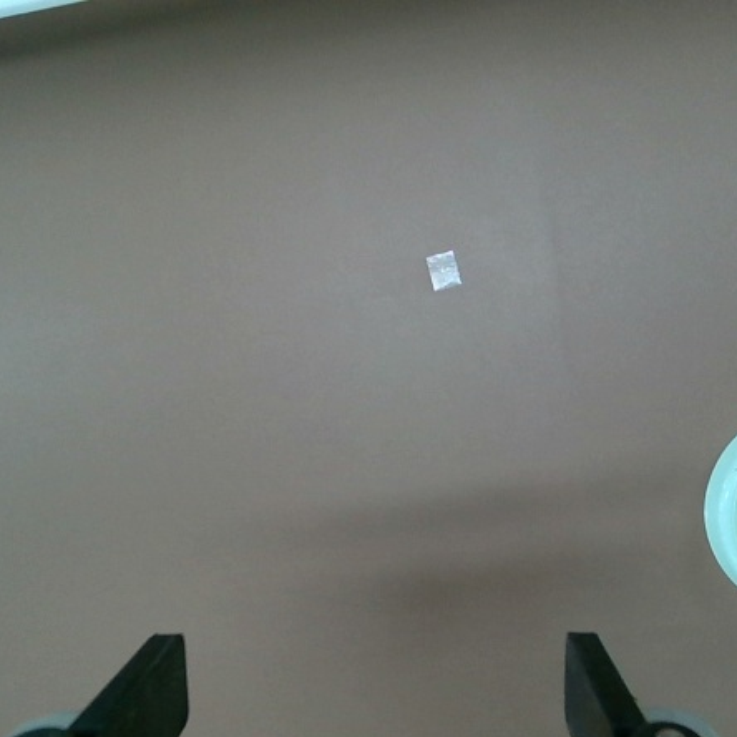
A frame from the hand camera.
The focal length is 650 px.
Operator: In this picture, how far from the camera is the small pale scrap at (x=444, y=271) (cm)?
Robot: 54.3 cm.
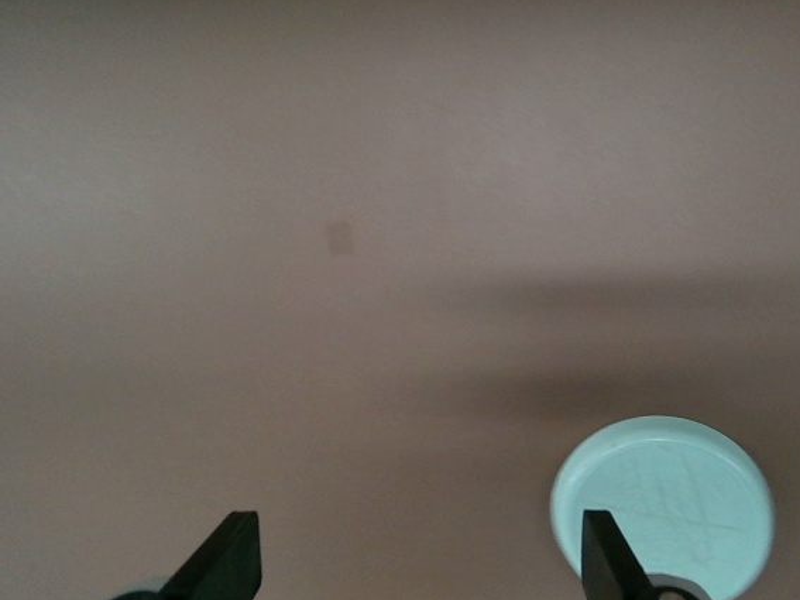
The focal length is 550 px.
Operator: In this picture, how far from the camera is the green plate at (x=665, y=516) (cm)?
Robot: 45.9 cm.
